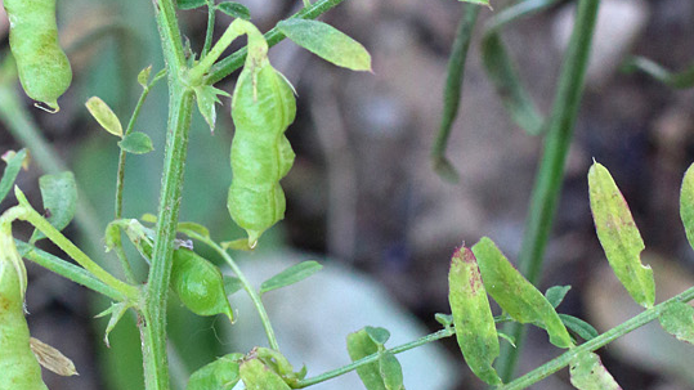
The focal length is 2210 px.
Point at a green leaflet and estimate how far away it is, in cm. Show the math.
Location: (473, 314)
Edge pixels: (459, 246), (487, 382)
Size in the image = √((487 − 459)² + (382 − 246)²) = 139 px
Real size ≈ 1.4 cm
Depth = focal length × real size / size in the image = 2210 × 1.4 / 139 = 22.3 cm
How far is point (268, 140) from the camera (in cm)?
21.0
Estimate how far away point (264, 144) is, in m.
0.211
